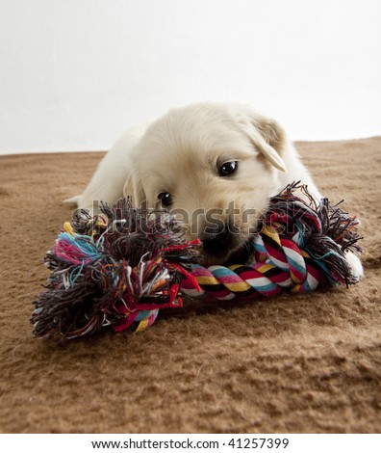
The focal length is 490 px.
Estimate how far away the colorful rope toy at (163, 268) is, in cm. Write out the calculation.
Opposite edges: (47, 278), (360, 237)
True size ≈ 20.4 cm
Size in pixels = sqrt((360 - 47)^2 + (278 - 237)^2) = 316 px
Depth = focal length * true size / size in pixels = 490 * 20.4 / 316 = 31.6 cm
